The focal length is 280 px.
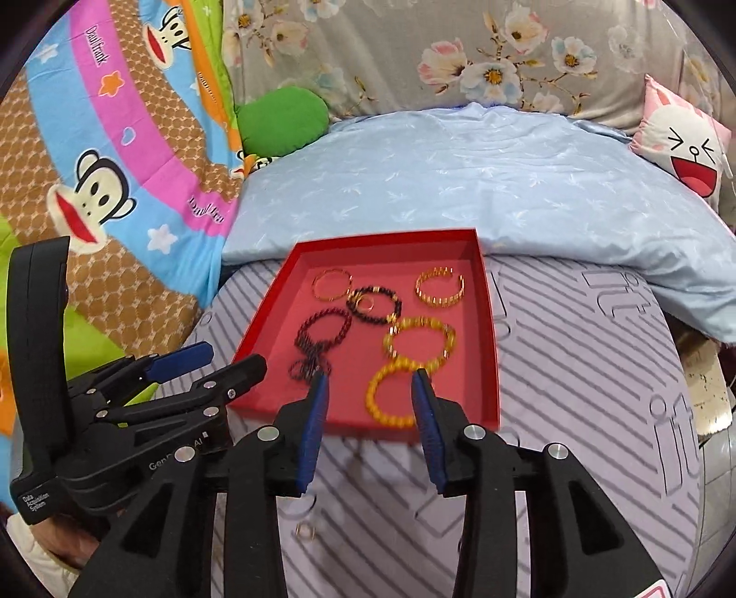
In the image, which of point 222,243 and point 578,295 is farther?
point 222,243

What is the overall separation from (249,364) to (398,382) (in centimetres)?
14.6

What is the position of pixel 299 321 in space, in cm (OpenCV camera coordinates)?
(-8.6, 1.5, 34.3)

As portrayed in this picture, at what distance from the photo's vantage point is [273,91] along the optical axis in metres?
0.798

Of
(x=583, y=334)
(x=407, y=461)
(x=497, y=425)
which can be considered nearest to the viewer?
(x=497, y=425)

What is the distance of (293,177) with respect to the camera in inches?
24.41

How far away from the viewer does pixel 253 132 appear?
2.487 feet

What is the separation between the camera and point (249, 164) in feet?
2.412

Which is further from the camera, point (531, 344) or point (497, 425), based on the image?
point (531, 344)

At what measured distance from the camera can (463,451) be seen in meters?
0.073

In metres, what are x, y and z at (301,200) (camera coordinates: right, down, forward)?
(-0.130, -0.208, 0.508)

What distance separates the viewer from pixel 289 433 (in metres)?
0.082

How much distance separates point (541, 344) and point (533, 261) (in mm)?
131

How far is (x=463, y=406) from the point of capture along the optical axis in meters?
0.227

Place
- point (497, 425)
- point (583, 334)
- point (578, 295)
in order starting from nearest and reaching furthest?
1. point (497, 425)
2. point (583, 334)
3. point (578, 295)

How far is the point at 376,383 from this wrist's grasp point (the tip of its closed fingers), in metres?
0.133

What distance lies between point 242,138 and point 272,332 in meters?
0.797

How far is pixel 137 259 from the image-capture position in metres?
0.364

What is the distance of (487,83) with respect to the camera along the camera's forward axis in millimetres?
693

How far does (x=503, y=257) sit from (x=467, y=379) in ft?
0.605

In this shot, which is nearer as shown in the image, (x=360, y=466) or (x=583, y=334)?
(x=360, y=466)

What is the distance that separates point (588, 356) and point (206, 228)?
64.2 centimetres

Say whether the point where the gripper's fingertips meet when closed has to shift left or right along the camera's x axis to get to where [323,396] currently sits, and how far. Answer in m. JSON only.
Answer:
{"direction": "left", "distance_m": 0.020}

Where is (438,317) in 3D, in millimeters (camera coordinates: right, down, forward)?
(74, 9, 301)

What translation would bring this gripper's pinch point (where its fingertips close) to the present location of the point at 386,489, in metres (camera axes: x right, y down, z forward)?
(0.012, 0.106, 0.065)

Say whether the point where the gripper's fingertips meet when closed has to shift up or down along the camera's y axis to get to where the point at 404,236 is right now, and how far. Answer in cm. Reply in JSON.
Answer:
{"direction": "up", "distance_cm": 12.7}

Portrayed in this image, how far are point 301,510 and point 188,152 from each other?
0.720 metres
